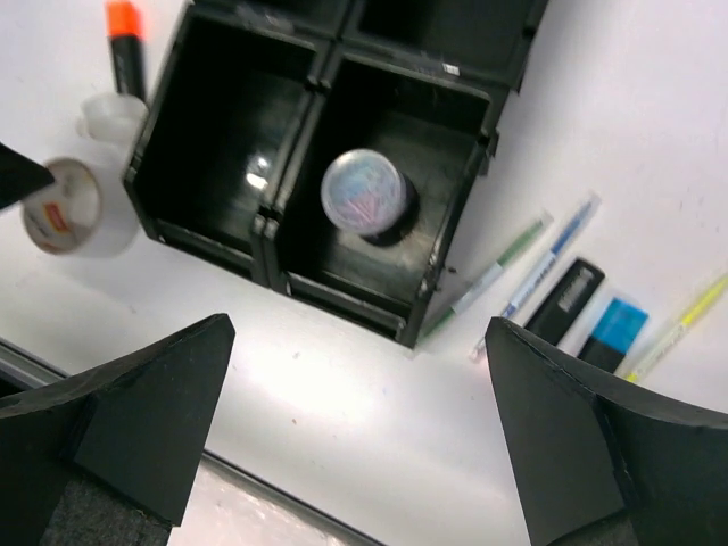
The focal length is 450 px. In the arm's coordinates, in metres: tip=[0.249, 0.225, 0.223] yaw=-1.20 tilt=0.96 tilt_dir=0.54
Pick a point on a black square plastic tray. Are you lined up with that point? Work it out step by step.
Black square plastic tray: at (233, 97)
Going straight down, the gripper lands at: (418, 314)
Gap right in the picture ≈ -0.167 m
Gap up in the picture ≈ 0.185 m
Picture right, in the arm's axes = (cos(yaw), sin(yaw)) = (cos(-1.20), sin(-1.20)) = (0.362, -0.932)
Picture up, in the arm's axes = (-sin(yaw), cos(yaw)) = (0.932, 0.362)
Move = gap right × picture right + gap up × picture up = -0.167 × (0.362, -0.932) + 0.185 × (0.932, 0.362) = (0.112, 0.223) m
Goal = tip + move = (0.249, 0.225) + (0.112, 0.223) = (0.361, 0.448) m
Length of the move = √(0.112² + 0.223²) = 0.250 m
Lined up (within 0.02 m)? 0.250 ≥ 0.02, so no
